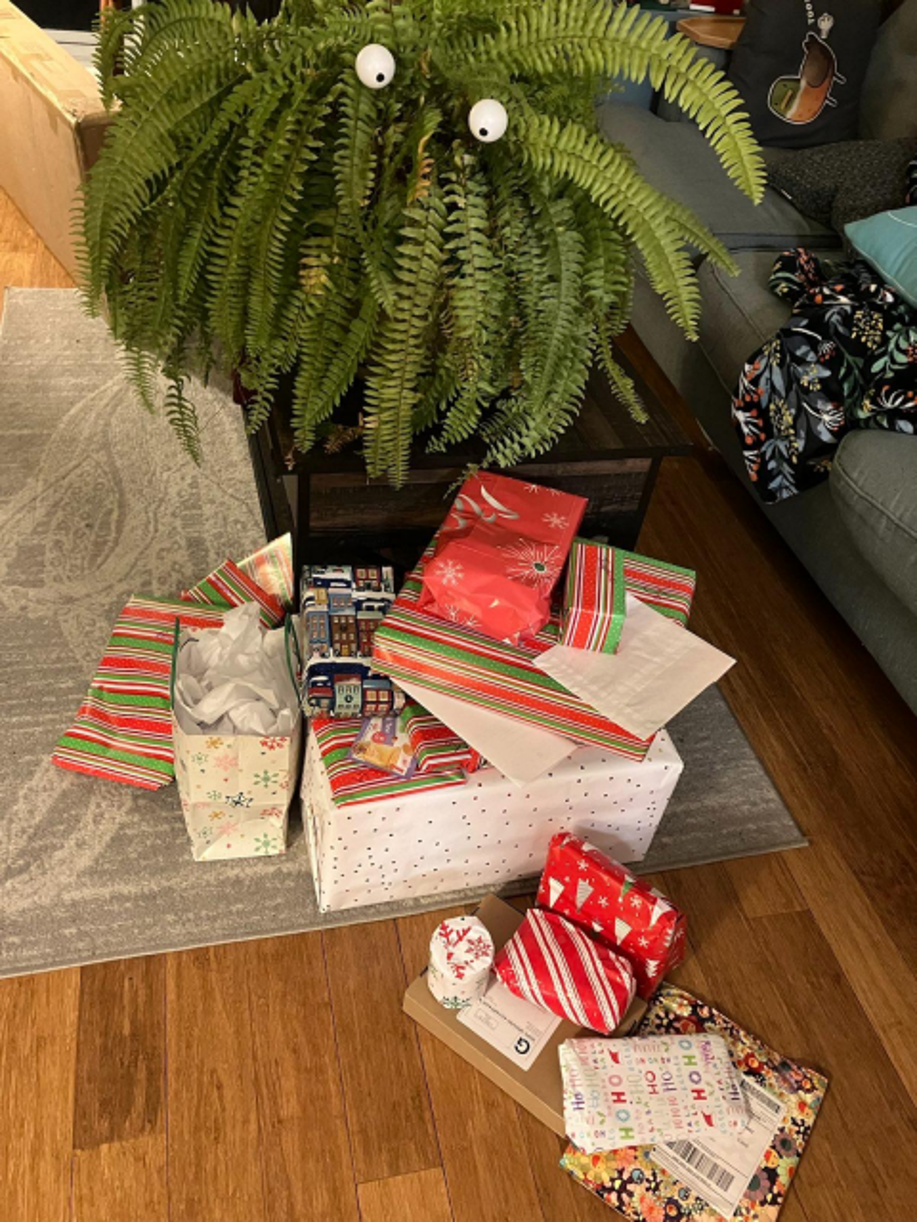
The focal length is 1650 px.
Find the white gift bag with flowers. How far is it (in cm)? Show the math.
Location: (235, 734)
Opposite edges: (235, 856), (237, 608)
Size in pixels = √((237 - 235)² + (856 - 608)²) = 248 px
Physical size ≈ 31.5 cm
Distance from the camera = focal length · physical size / size in pixels = 1650 · 31.5 / 248 = 209.6 cm
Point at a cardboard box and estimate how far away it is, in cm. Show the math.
Location: (490, 1058)
Opposite edges: (430, 919), (564, 1135)
Size in pixels = √((564 - 430)² + (1135 - 919)²) = 254 px
Physical size ≈ 30.8 cm
Distance from the camera = focal length · physical size / size in pixels = 1650 · 30.8 / 254 = 200.1 cm
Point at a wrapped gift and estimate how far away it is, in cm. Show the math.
Location: (467, 820)
Opposite edges: (306, 831), (669, 797)
Size in pixels = √((669 - 306)² + (831 - 797)²) = 365 px
Physical size ≈ 46.1 cm
Distance from the camera = focal length · physical size / size in pixels = 1650 · 46.1 / 365 = 208.4 cm
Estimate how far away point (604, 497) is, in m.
2.30
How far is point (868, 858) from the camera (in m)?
2.33
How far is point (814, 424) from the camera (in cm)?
246.0
